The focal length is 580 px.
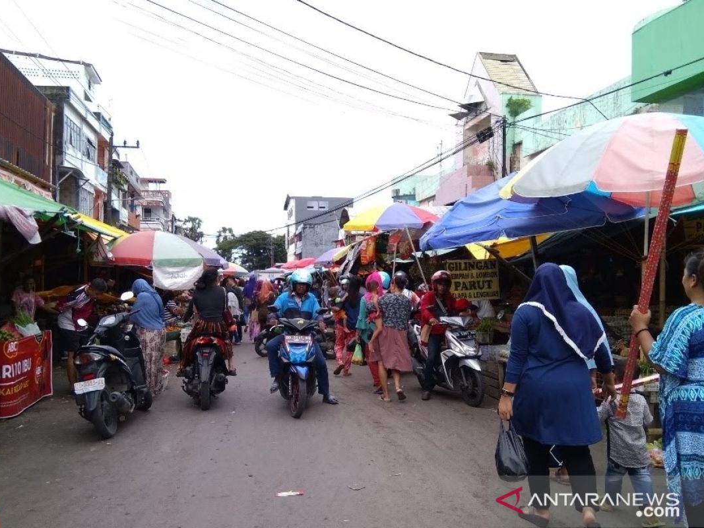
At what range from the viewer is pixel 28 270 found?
1206cm

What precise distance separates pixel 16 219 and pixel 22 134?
11.9 m

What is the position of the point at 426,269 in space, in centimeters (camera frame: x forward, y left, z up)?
(1422, -184, -14)

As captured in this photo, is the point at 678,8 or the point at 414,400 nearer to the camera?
the point at 414,400

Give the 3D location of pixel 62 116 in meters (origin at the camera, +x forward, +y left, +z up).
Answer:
(23.43, 11.63, 5.92)

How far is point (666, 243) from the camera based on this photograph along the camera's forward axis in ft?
26.7

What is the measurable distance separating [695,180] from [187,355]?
6115 millimetres

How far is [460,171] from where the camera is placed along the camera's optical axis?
2333cm

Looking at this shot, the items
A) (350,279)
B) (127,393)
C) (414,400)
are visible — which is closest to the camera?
(127,393)

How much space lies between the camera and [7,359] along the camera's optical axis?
6841 millimetres

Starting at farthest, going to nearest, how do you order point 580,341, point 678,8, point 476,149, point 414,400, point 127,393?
point 476,149, point 678,8, point 414,400, point 127,393, point 580,341

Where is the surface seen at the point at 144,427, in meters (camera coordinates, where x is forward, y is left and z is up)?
(6.73, 2.40, -1.89)

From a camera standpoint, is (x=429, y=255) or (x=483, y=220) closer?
(x=483, y=220)

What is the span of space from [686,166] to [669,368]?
7.98ft

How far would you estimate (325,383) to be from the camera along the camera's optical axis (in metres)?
7.73

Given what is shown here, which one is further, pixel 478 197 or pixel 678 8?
pixel 678 8

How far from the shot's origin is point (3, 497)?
4.51 meters

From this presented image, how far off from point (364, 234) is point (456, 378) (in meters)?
9.64

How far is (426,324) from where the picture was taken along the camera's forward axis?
8.17 m

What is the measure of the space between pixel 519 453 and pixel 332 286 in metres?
14.7

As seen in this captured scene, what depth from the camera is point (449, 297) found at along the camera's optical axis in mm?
8455

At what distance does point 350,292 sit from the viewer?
387 inches

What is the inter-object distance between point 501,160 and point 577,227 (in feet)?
53.1
